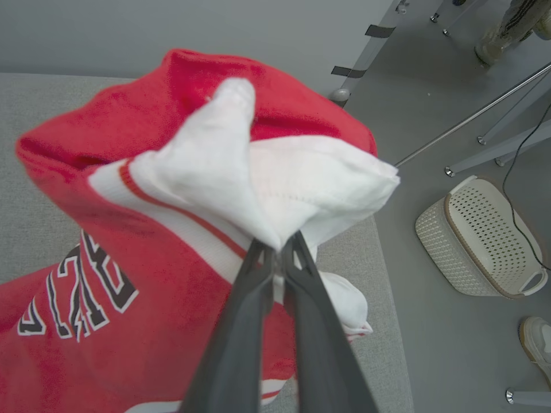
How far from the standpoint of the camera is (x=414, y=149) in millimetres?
939

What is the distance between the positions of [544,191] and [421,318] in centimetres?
77.9

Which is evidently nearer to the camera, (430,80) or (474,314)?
(474,314)

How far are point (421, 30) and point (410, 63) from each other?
0.257 m

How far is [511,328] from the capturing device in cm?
76.2

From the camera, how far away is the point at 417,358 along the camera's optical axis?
2.232ft

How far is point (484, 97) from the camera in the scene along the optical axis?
3.741 feet

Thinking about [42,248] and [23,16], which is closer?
[42,248]

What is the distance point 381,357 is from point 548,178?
1232 mm

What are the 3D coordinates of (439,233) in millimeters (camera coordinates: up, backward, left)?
(-69, -730, -423)

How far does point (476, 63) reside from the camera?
3.980 feet

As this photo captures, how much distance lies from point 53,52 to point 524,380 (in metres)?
1.309

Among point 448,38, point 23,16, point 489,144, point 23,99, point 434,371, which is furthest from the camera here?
point 448,38

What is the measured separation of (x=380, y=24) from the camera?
0.465 metres

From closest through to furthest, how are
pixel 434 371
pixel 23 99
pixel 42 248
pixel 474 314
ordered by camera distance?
pixel 42 248 → pixel 23 99 → pixel 434 371 → pixel 474 314

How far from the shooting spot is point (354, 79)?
0.586 metres

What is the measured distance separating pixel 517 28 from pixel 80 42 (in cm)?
152.7

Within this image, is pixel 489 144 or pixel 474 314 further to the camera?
pixel 489 144

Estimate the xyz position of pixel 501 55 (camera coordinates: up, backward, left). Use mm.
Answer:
(659, -1204, -987)

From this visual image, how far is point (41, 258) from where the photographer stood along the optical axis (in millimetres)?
246

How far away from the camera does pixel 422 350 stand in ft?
2.266

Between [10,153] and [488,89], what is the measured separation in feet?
5.013

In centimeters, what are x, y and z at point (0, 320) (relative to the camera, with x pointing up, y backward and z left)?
(-8.7, -19.7, 20.8)
